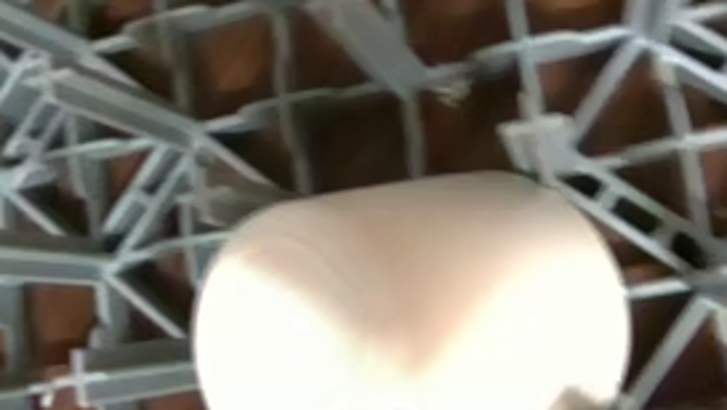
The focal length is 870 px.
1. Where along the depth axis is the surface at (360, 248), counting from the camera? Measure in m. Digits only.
0.173
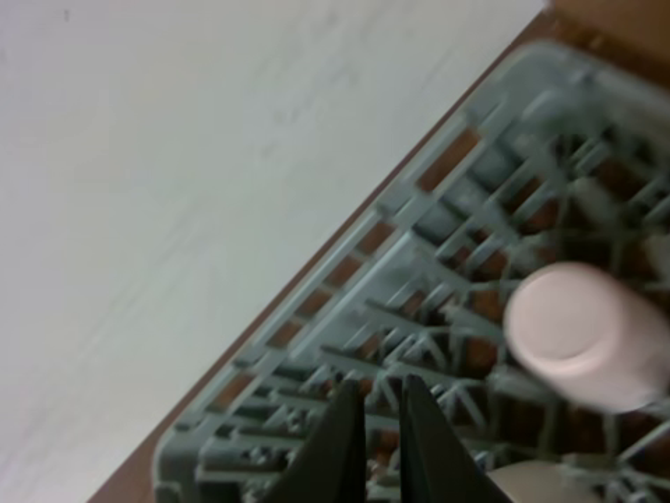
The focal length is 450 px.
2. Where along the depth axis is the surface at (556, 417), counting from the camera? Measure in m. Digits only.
0.286
